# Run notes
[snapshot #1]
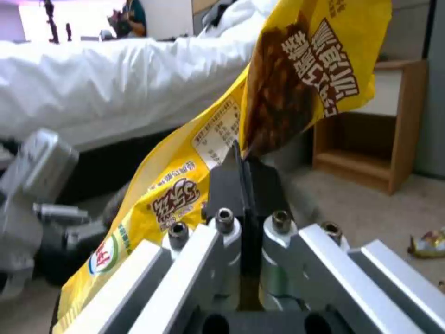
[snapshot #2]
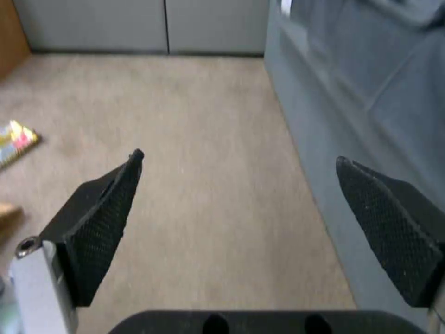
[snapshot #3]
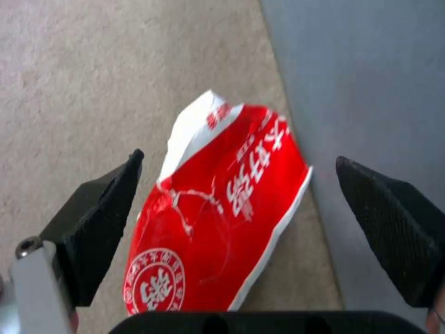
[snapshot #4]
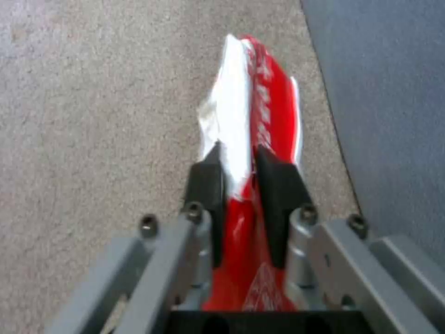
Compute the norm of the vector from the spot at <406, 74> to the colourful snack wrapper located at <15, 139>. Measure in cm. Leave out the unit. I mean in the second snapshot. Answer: 72.3
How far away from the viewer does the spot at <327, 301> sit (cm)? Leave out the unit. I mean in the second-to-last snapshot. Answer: 19.0
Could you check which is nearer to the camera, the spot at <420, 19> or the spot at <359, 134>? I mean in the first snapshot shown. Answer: spot at <420, 19>
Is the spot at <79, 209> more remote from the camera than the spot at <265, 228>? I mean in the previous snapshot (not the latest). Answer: no
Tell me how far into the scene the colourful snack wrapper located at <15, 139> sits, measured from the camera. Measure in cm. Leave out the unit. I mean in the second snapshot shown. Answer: 52.1
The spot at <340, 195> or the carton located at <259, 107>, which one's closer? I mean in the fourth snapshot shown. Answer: carton located at <259, 107>
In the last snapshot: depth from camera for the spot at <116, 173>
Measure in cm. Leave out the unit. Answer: 15.9
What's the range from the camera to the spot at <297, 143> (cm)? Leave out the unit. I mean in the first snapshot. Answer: 129.3
